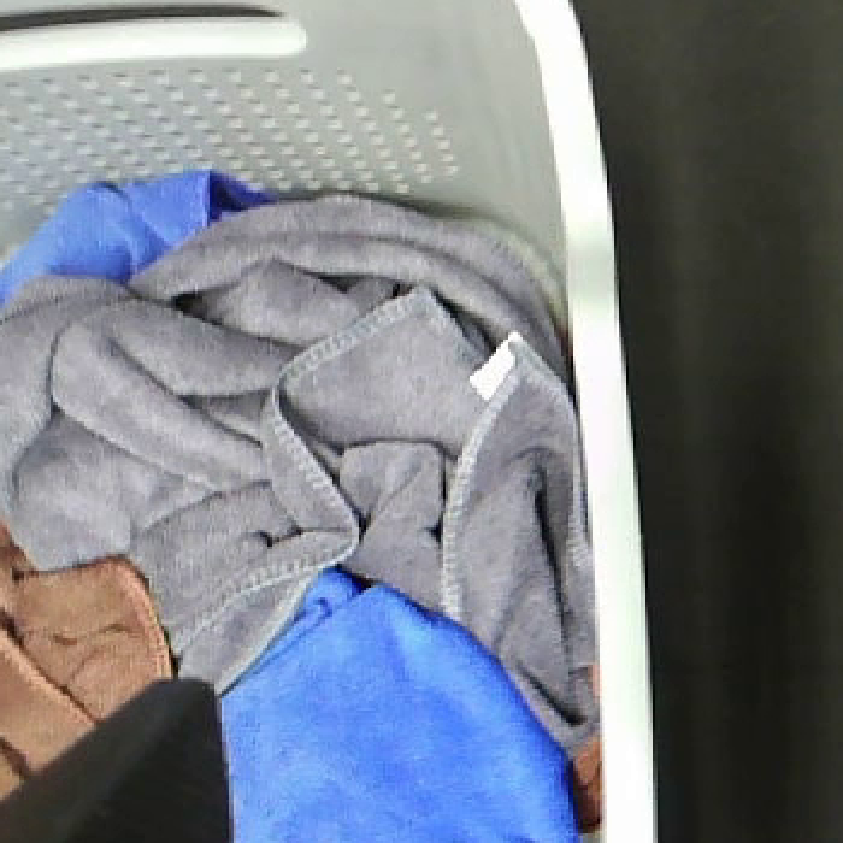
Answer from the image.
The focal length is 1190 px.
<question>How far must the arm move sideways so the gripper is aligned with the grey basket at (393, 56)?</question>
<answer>left by 42 millimeters</answer>
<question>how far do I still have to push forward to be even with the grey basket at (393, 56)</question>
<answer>234 millimeters</answer>
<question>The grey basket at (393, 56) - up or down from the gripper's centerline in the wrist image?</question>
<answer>up</answer>
